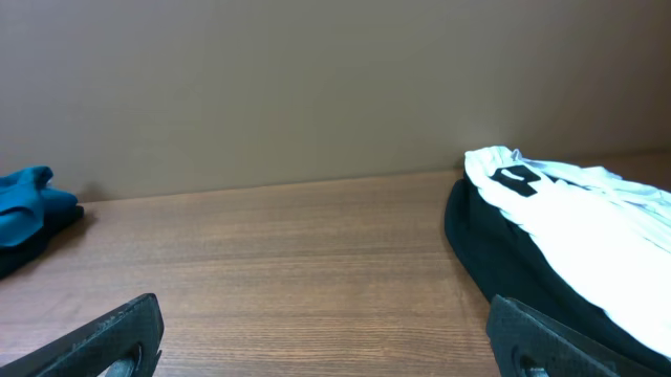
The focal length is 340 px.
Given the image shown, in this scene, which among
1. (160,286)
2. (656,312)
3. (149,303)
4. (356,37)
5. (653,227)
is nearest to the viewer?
(149,303)

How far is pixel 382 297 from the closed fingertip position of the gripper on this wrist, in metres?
0.27

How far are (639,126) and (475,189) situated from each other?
1.059 feet

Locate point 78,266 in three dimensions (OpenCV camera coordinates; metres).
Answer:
(-0.375, 0.117, 0.496)

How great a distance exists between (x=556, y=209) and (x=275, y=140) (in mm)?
442

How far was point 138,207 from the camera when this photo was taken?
660mm

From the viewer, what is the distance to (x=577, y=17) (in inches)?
18.98

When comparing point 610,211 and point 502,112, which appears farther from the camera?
point 502,112

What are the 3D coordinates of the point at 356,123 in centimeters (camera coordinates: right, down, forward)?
(4.3, -11.2, 58.9)

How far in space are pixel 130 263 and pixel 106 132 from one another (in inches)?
11.73

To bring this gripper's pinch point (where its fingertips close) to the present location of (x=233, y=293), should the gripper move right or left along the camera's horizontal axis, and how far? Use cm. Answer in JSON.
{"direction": "left", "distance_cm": 11.4}

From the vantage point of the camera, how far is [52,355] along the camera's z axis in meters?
0.06

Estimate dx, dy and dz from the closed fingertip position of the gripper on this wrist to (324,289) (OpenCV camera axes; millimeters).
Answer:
(-8, 78, 280)

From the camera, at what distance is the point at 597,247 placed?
335 mm

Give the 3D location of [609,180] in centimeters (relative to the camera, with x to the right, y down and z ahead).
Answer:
(35.6, -0.9, 43.2)

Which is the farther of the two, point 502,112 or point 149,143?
point 149,143

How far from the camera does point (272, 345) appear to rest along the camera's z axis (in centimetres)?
31.7

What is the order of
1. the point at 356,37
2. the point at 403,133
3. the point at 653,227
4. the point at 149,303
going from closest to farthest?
1. the point at 149,303
2. the point at 653,227
3. the point at 356,37
4. the point at 403,133

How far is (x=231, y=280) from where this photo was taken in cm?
41.4

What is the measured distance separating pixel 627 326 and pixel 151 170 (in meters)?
0.73

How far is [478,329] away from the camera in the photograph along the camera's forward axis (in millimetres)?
300

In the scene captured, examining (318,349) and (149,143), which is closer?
(318,349)

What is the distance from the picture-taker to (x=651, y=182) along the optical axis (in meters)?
0.47

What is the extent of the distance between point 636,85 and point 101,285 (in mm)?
831

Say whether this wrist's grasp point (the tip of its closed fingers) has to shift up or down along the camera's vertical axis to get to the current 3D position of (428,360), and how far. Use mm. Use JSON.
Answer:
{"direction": "down", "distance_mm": 109}

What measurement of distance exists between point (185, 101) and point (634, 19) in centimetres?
70.2

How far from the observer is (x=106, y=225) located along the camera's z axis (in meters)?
0.61
